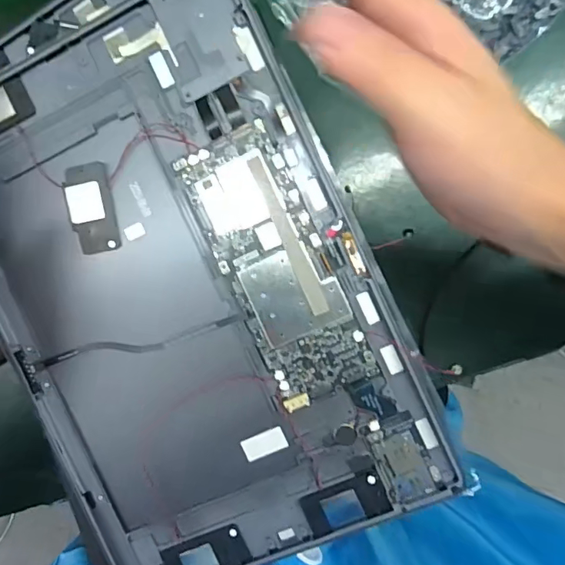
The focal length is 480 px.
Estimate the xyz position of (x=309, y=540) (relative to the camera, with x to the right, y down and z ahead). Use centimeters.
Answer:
(1.1, 11.9, 22.8)

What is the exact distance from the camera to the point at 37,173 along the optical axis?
20.8 cm

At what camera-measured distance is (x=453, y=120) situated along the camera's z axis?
18.8 centimetres

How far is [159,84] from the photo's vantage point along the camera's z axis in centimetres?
20.8

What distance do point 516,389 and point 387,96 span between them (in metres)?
1.129

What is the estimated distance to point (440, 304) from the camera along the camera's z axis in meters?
0.392

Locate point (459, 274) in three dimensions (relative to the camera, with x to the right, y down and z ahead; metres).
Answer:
(0.122, -0.006, 0.382)

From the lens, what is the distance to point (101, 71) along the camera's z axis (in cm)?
20.7

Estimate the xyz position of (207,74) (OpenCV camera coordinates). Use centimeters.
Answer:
(-3.4, -9.0, 20.8)

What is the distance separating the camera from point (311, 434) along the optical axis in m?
0.226

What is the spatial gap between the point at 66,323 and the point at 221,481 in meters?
0.106

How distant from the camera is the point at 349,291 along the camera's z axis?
0.725ft

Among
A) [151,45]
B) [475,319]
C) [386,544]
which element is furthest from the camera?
[475,319]

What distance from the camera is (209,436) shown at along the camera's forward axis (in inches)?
8.81

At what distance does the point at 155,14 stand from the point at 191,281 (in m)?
0.118

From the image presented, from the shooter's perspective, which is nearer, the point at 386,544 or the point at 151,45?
the point at 151,45

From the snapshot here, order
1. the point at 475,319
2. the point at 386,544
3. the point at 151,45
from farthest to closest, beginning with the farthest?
the point at 475,319 → the point at 386,544 → the point at 151,45

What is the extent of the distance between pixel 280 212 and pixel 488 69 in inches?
3.47

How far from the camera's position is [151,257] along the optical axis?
216 millimetres

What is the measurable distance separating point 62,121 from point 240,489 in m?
0.190

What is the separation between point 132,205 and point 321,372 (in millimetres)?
114

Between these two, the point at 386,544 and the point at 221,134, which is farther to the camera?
the point at 386,544

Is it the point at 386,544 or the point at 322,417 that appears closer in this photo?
the point at 322,417
